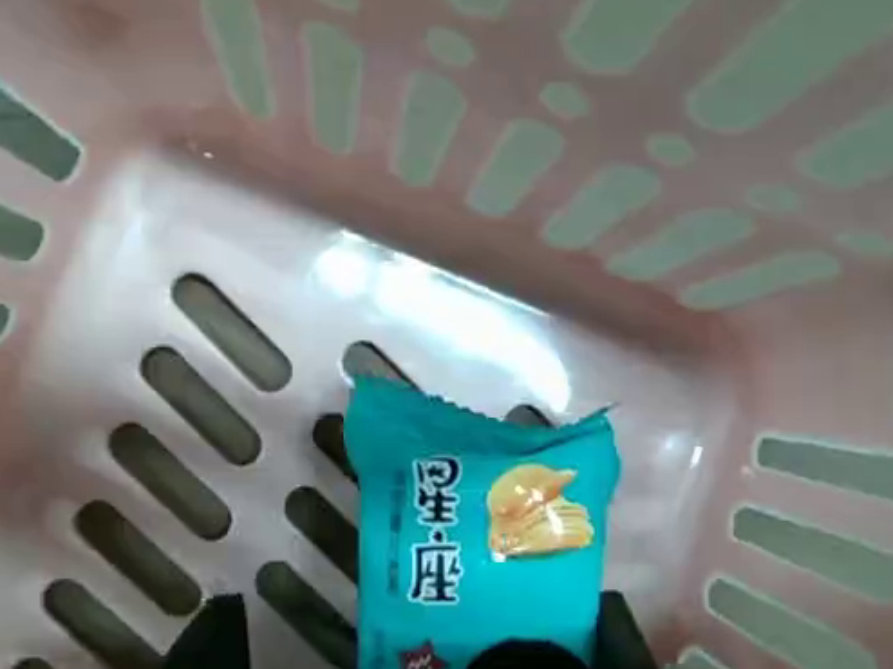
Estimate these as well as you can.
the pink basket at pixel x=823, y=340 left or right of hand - Right
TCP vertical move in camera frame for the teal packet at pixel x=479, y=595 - Up
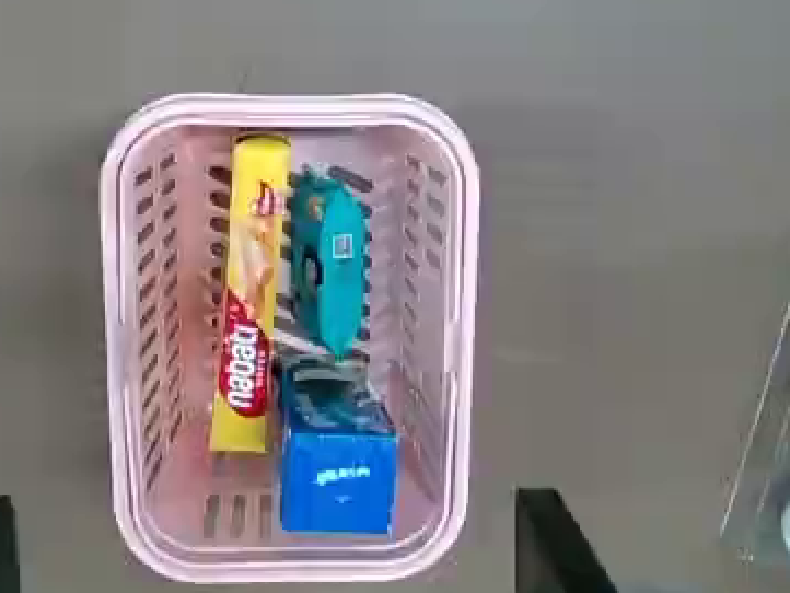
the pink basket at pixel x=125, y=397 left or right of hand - Left
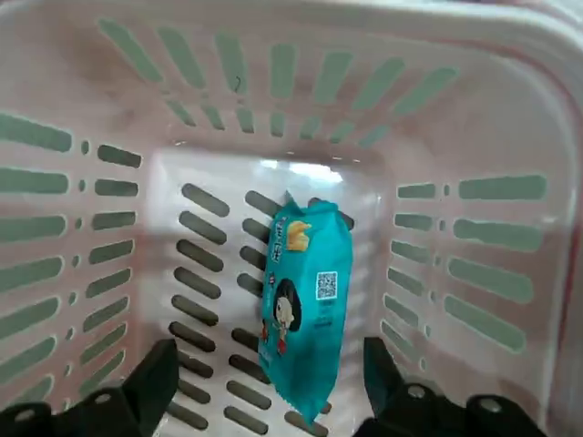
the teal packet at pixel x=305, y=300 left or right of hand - Right
